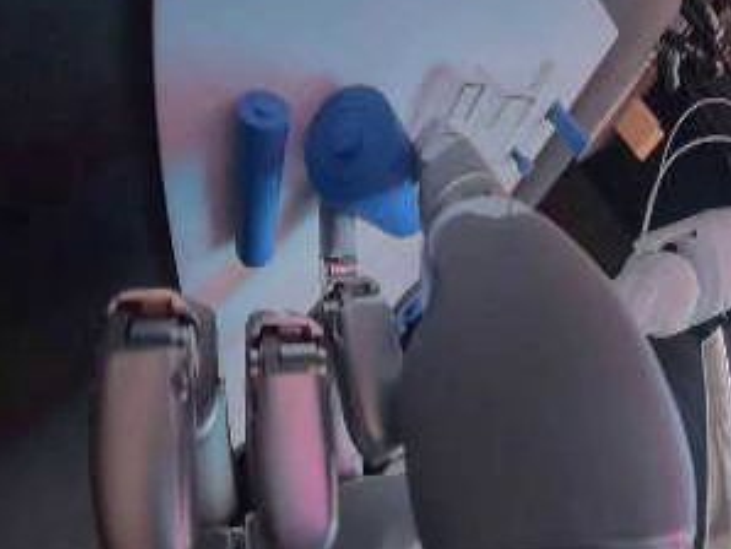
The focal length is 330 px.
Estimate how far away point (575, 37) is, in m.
0.205
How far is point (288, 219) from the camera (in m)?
0.131
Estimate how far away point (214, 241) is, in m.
0.107
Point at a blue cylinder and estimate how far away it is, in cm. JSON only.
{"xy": [263, 172], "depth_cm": 8.3}
